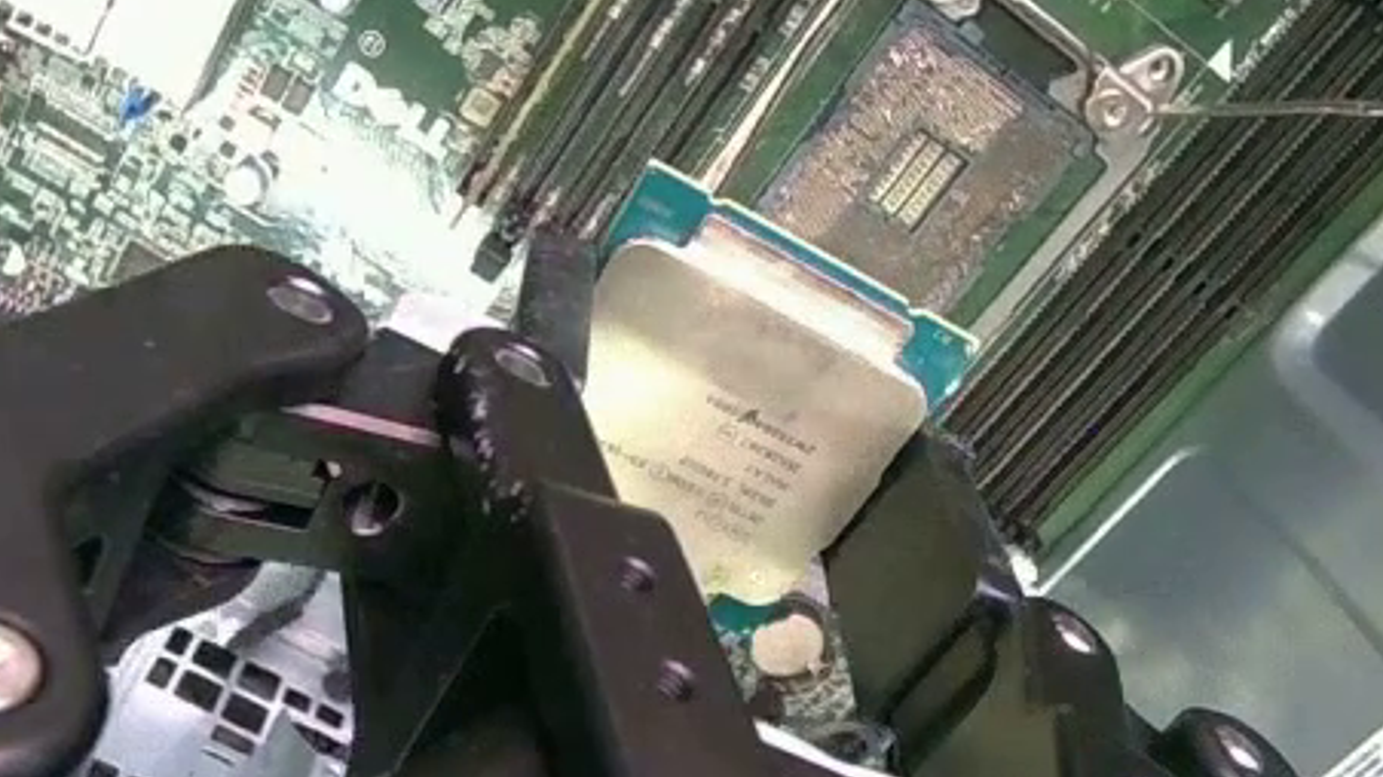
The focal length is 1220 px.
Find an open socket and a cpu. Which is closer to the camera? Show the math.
Open socket: pixel (922, 151), depth ≈ 26.0 cm
Cpu: pixel (751, 414), depth ≈ 14.3 cm
Compare the depths: 14.3 < 26.0
Closer to the camera: cpu
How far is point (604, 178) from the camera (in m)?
0.26
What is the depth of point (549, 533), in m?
0.09
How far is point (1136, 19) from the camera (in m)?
0.25
